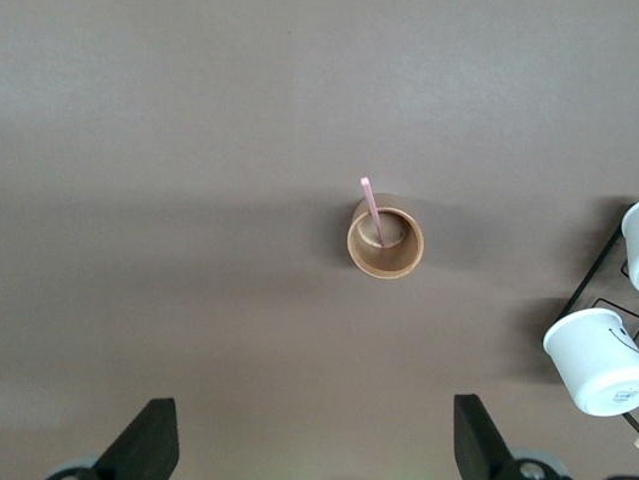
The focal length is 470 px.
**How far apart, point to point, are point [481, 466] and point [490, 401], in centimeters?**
About 61.0 centimetres, straight-line.

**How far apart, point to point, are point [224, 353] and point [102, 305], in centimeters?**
About 18.6 centimetres, straight-line.

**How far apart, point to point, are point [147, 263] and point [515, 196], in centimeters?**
About 50.6 centimetres, straight-line.

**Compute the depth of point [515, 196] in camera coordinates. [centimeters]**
It's about 59.1 centimetres away.

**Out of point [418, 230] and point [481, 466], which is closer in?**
The closer one is point [481, 466].

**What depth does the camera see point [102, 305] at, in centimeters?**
About 69.3 centimetres from the camera.

